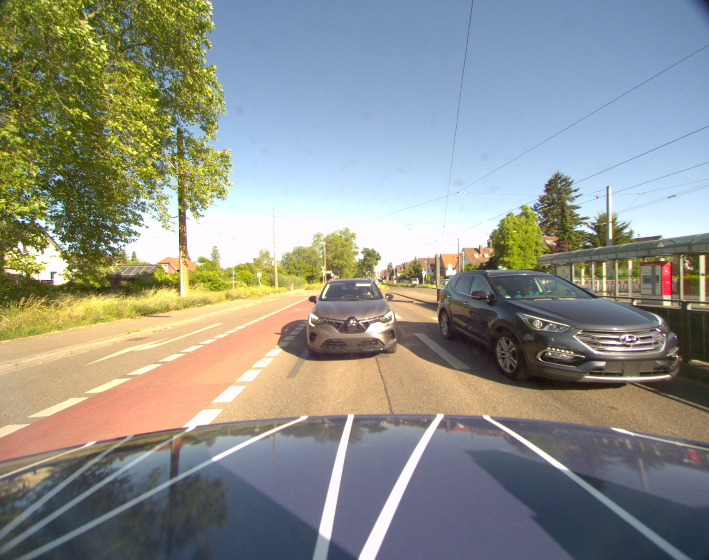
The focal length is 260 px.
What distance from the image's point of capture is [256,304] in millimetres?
18324

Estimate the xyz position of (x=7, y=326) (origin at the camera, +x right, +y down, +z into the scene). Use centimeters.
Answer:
(-988, 133, 738)

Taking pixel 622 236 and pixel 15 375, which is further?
pixel 622 236

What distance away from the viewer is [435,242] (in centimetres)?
2560

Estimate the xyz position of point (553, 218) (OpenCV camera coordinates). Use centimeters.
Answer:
(4934, -1517, 6630)

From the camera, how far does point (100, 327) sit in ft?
30.4

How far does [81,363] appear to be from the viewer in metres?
5.81

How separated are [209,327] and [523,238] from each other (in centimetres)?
4460

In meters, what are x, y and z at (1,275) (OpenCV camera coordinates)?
(-12.18, -0.16, 8.96)

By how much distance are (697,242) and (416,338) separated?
39.8 ft

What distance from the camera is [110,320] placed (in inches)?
390

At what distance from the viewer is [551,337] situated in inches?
132

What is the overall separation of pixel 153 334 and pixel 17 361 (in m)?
3.09

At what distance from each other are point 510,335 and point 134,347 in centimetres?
905

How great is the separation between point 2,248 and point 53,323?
2.56 metres

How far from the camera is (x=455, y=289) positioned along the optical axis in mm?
6420

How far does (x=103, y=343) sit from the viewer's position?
23.8 feet

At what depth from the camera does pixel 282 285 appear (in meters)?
37.5

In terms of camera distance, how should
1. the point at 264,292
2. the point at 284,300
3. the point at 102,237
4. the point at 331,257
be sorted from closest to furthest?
the point at 102,237 → the point at 284,300 → the point at 264,292 → the point at 331,257

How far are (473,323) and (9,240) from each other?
12.7 meters

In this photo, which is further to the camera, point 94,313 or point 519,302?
point 94,313

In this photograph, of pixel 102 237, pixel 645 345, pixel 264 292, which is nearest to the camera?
pixel 645 345

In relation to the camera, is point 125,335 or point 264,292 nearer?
point 125,335
